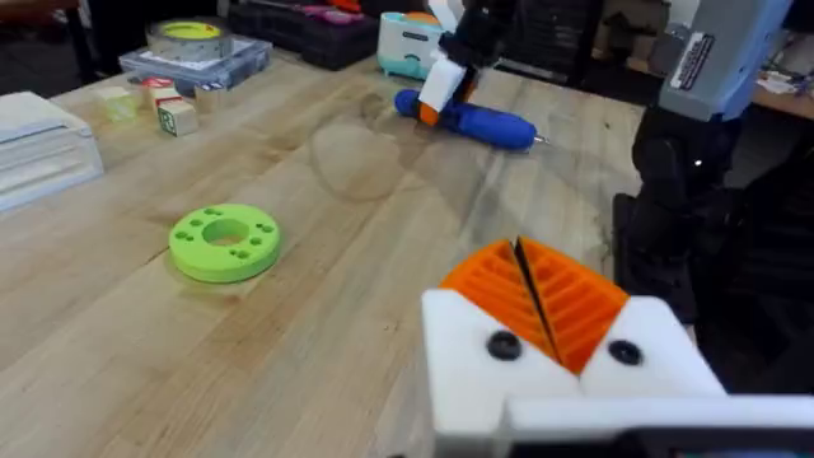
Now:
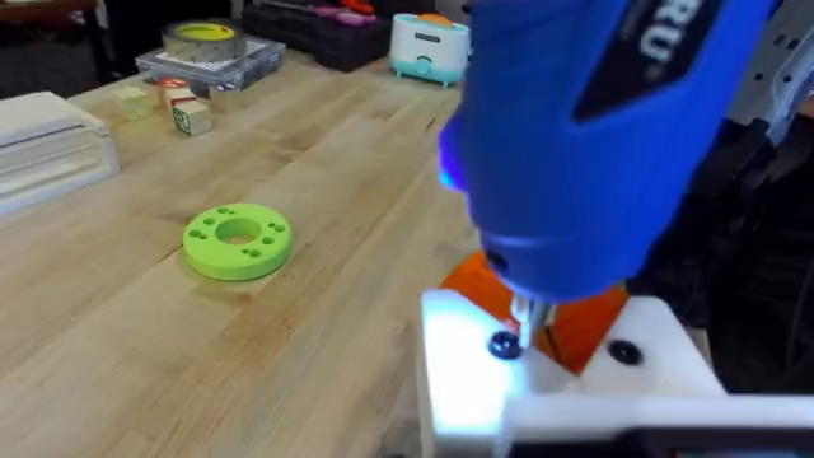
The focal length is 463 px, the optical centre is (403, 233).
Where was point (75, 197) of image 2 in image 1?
[58, 200]
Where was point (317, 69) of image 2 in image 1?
[304, 68]
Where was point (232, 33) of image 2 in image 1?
[217, 32]
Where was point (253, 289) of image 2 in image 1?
[241, 291]
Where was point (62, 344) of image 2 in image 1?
[46, 349]
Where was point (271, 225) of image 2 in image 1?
[259, 226]
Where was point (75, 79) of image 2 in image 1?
[57, 79]
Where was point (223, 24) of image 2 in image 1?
[208, 23]
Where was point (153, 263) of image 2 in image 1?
[138, 266]
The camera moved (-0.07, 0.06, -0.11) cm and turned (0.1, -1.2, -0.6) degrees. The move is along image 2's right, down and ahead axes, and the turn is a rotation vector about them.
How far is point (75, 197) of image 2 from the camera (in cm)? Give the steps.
Same point in image 1: (58, 200)
Lens distortion: small
Corrected for the turn = (58, 200) rotated by (-0.1, 1.2, 0.6) degrees = (73, 198)
Disparity in x = 73 - 75 = -2 px, too small to triangulate
Depth by eye ~ 43.8 cm
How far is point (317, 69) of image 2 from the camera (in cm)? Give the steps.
Same point in image 1: (304, 68)
Lens distortion: small
Corrected for the turn = (304, 68) rotated by (-0.1, 1.2, 0.6) degrees = (316, 69)
Disparity in x = 316 - 317 = -1 px, too small to triangulate
Depth by eye ~ 79.3 cm
